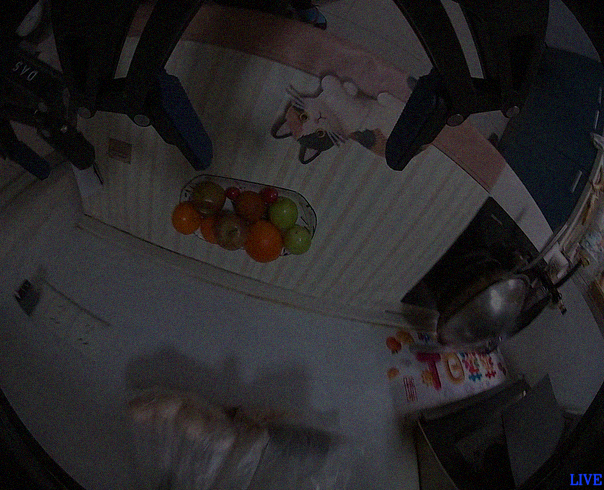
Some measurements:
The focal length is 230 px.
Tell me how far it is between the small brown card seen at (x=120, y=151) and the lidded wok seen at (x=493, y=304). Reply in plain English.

The actual distance between the small brown card seen at (x=120, y=151) and the lidded wok seen at (x=493, y=304) is close to 94 centimeters.

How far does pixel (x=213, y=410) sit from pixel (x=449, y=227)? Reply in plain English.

A straight line from pixel (x=449, y=227) to pixel (x=213, y=410) would be 61 centimeters long.

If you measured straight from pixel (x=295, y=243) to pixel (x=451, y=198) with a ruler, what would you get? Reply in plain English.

As the crow flies, pixel (x=295, y=243) to pixel (x=451, y=198) is 36 centimeters.

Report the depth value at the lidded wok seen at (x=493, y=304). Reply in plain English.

The z-distance from the camera to the lidded wok seen at (x=493, y=304) is 40 centimeters.

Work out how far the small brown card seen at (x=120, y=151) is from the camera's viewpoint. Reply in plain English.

From where the picture was taken, the small brown card seen at (x=120, y=151) is about 37 centimeters away.

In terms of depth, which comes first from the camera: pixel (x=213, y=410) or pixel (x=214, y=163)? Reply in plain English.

Between pixel (x=213, y=410) and pixel (x=214, y=163), the one more in the foreground is pixel (x=213, y=410).

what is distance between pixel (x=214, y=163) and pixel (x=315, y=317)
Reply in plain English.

The Euclidean distance from pixel (x=214, y=163) to pixel (x=315, y=317) measures 44 centimeters.

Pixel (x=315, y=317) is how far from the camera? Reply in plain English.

The distance between the lens and pixel (x=315, y=317) is 58 centimeters.

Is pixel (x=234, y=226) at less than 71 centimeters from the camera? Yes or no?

Yes

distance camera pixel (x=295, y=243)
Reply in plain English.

The z-distance from the camera to pixel (x=295, y=243) is 43 centimeters.

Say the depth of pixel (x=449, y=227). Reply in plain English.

In camera coordinates, pixel (x=449, y=227) has a depth of 48 centimeters.

